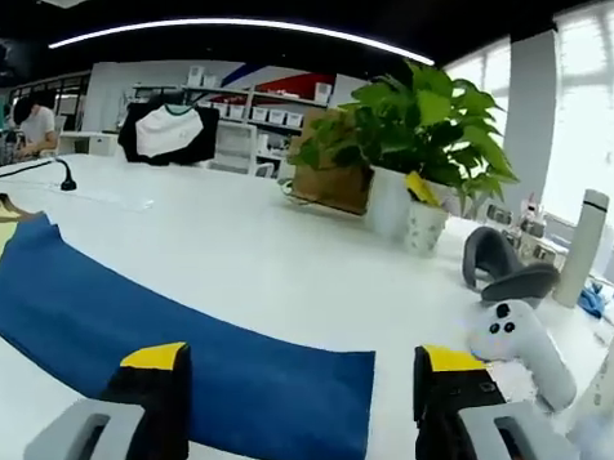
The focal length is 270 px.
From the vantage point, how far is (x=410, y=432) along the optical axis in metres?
0.115

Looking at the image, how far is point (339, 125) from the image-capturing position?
540mm

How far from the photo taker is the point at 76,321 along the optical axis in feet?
0.420

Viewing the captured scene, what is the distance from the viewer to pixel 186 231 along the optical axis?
0.342 meters

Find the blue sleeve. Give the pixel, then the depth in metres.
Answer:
[234, 379], 0.135 metres

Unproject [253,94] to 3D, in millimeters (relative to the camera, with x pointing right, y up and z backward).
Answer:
(-988, 2517, -4552)

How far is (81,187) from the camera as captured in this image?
423mm

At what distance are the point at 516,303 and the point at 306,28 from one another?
3875 mm

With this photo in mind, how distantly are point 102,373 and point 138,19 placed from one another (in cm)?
483.6

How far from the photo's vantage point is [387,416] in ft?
0.416

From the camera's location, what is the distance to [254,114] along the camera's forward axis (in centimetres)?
460.1

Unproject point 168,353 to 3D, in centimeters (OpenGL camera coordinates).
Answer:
(-5.5, -5.0, -9.0)

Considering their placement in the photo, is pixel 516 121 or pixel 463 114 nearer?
pixel 463 114

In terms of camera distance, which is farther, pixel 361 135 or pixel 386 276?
pixel 361 135

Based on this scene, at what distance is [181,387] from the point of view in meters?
0.081

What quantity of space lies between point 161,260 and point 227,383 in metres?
0.167

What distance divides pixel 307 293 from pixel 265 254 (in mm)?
92

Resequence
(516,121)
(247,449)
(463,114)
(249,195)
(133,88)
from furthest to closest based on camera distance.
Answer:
(133,88) → (516,121) → (249,195) → (463,114) → (247,449)
